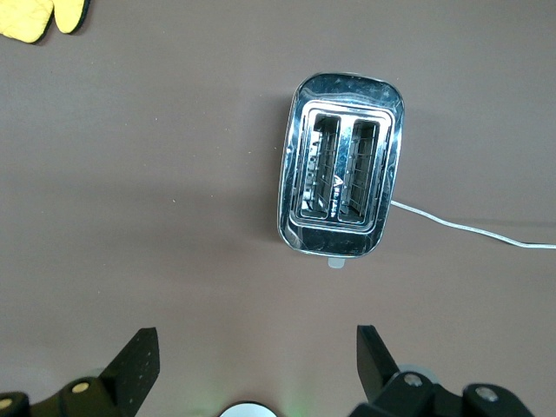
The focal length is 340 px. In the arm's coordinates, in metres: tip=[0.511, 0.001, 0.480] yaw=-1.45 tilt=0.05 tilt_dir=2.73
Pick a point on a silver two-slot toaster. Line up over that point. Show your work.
Silver two-slot toaster: pixel (340, 178)
Where the gripper would land: (276, 216)
Error right in the image ≈ 0.088 m
Error up in the image ≈ 0.053 m
Image right, in the arm's axes = (cos(yaw), sin(yaw)) = (cos(-1.45), sin(-1.45)) = (0.121, -0.993)
Image up, in the arm's axes = (-sin(yaw), cos(yaw)) = (0.993, 0.121)
Move = error right * image right + error up * image up = 0.088 * (0.121, -0.993) + 0.053 * (0.993, 0.121) = (0.063, -0.081) m
Goal = tip + move = (0.511, 0.001) + (0.063, -0.081) = (0.574, -0.080) m
Distance to move = sqrt(0.063^2 + (-0.081)^2) = 0.103 m
Lined up before the move (within 0.02 m)? 0.103 >= 0.02, so no
